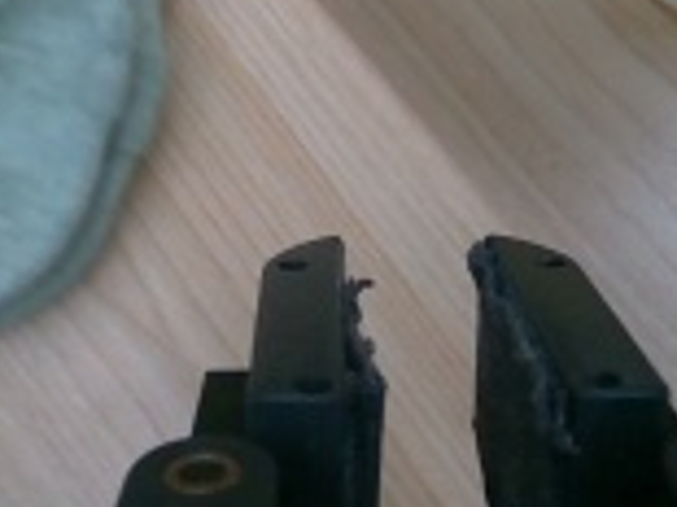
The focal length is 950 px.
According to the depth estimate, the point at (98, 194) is 159mm from the camera.
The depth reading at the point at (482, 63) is 159mm.
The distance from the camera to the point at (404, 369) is 155mm.
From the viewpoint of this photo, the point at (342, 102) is 159mm away.
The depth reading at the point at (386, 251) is 157mm.
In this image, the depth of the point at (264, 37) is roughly 161mm.
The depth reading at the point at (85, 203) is 158mm.
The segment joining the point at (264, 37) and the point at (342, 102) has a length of 18mm.
